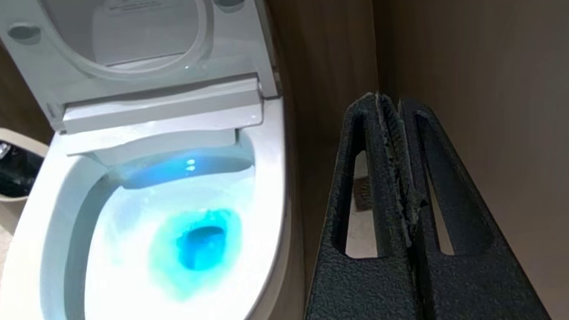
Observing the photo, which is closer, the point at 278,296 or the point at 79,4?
the point at 278,296

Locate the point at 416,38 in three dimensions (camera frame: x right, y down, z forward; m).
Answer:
(0.214, -0.198, 0.750)

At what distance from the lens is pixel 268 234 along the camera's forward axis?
632 mm

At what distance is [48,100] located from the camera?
801 mm

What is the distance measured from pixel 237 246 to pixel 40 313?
0.324 meters

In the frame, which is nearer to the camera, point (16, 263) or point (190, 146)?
point (16, 263)

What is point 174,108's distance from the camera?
796 mm

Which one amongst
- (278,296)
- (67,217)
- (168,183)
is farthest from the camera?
(168,183)

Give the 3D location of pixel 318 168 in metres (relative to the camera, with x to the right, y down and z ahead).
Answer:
(0.089, 0.023, 1.251)

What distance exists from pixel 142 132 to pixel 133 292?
259 millimetres

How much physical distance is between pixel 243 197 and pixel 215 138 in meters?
0.136

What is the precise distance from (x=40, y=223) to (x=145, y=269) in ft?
0.652

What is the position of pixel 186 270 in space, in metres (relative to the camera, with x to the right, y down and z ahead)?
(-0.168, 0.192, 0.878)

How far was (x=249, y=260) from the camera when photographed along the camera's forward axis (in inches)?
24.07

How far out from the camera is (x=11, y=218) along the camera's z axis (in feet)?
3.302

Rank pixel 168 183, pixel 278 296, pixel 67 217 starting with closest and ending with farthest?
pixel 278 296 < pixel 67 217 < pixel 168 183

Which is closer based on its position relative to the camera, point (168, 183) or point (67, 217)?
point (67, 217)

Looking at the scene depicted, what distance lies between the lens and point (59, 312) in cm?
66.3

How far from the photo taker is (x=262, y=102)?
2.589 ft

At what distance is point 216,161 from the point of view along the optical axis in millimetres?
859

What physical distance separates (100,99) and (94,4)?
0.150 m

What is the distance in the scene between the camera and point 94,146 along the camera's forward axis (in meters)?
0.800

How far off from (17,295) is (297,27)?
686mm
